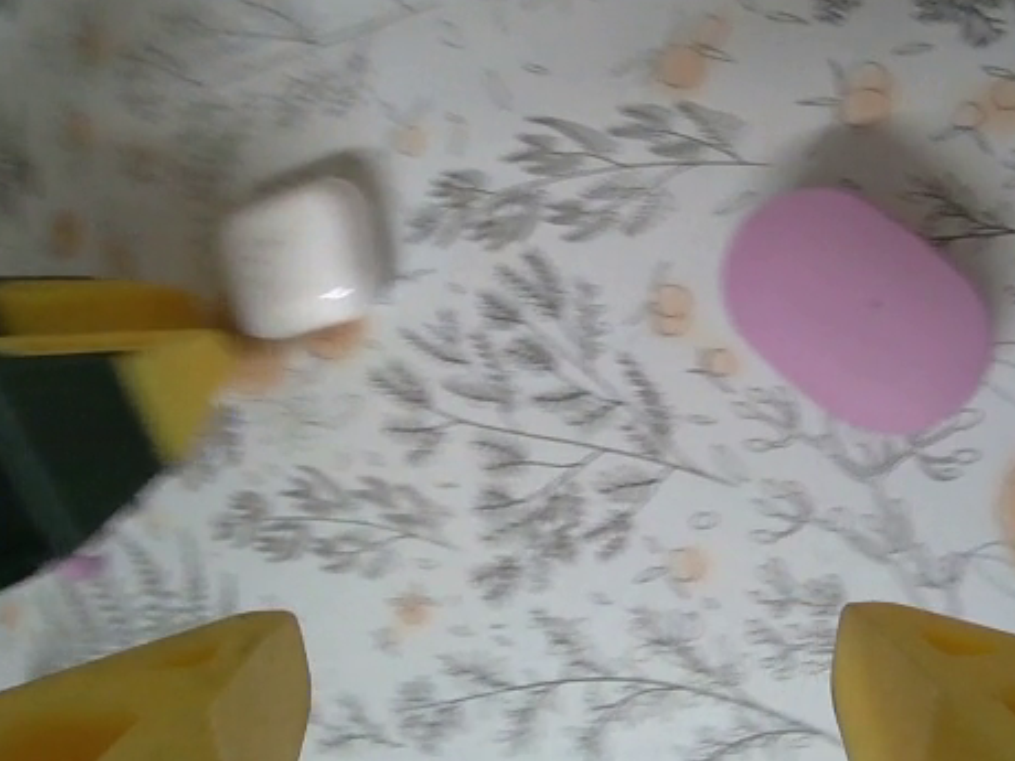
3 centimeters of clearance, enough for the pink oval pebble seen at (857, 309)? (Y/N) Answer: N
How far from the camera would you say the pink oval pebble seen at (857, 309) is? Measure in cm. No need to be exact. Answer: 18 centimeters
